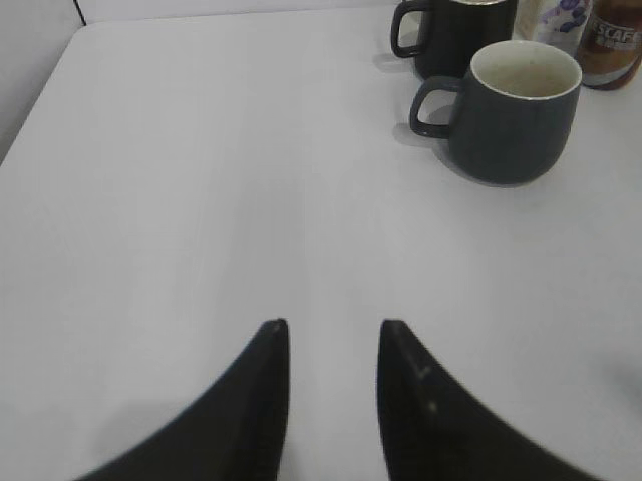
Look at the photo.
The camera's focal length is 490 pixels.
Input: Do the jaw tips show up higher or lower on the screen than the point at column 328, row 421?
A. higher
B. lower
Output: A
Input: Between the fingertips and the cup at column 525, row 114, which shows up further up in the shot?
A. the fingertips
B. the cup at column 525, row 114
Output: B
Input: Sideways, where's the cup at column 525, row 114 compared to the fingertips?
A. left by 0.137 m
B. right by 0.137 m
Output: B
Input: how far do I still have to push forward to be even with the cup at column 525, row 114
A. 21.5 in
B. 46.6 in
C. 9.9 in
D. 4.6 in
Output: C
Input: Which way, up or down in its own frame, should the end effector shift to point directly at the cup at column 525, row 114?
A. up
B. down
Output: A
